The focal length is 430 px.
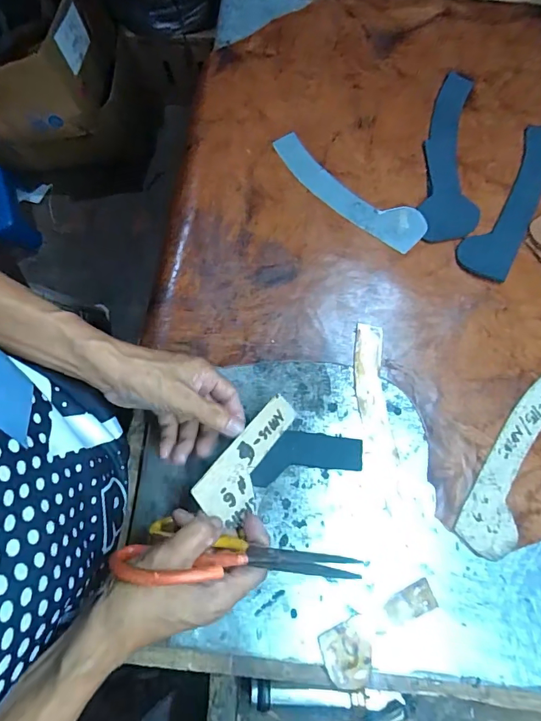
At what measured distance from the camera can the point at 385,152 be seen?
1.666 ft

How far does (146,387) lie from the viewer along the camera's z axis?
1.151 ft

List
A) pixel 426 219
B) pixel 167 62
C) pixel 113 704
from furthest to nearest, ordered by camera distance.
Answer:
pixel 167 62
pixel 113 704
pixel 426 219

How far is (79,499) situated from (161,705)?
3.630 ft

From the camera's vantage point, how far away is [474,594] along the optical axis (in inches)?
17.00

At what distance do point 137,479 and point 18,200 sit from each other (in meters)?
1.46

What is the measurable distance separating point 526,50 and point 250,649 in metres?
0.74

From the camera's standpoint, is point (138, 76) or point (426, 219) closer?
point (426, 219)

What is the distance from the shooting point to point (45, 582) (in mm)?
269

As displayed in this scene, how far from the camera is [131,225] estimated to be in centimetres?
150.6

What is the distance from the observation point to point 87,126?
4.017 ft

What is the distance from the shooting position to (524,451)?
0.46 metres

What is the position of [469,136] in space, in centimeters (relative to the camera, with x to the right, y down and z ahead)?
(23.5, -26.6, 51.3)

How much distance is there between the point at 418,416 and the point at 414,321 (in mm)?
101

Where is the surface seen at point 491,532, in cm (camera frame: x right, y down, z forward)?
(21.3, 16.6, 44.1)

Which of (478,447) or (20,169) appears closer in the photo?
(478,447)

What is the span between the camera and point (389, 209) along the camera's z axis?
493mm

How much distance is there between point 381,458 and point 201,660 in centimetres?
25.0

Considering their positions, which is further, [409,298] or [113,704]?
[113,704]

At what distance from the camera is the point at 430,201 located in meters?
0.49

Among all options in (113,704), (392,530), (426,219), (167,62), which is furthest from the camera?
(167,62)

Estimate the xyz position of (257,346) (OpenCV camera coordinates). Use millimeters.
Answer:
(-14, -16, 462)

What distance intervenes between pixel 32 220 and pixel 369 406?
1.49m
